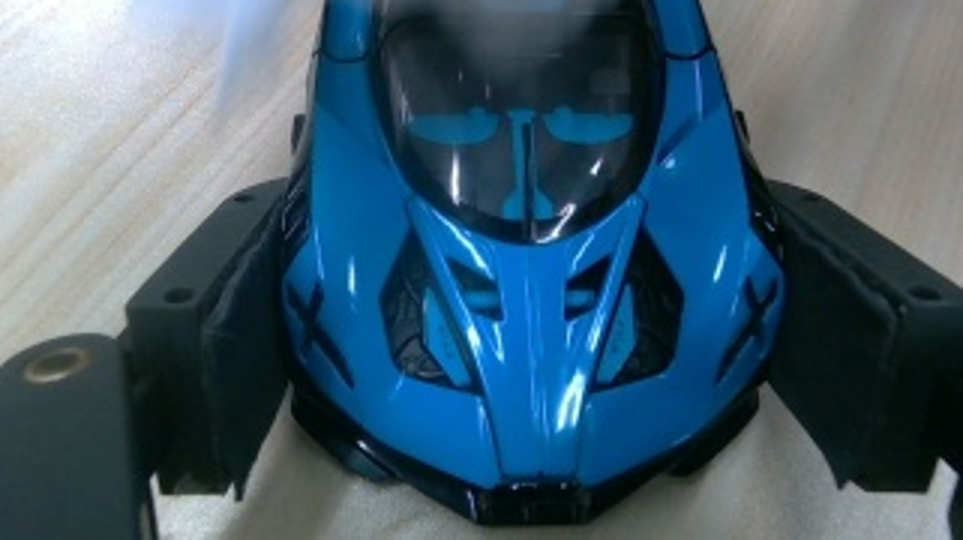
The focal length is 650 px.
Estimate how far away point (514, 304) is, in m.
0.083
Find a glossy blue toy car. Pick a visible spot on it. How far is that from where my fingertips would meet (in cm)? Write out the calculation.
Where the fingertips would meet: at (512, 223), depth ~ 11.4 cm
Glossy blue toy car: at (532, 289), depth ~ 8.4 cm
Ahead = object depth - fingertip depth = 8.4 - 11.4 = -3.0 cm
Right of the fingertips ~ 0.0 cm
Down from the fingertips ~ 0.7 cm
Straight-line distance = sqrt(ahead**2 + right**2 + down**2) = sqrt((-3.0)**2 + 0.0**2 + 0.7**2) = 3.1 cm
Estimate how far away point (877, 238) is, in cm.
7.0
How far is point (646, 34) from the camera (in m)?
0.101
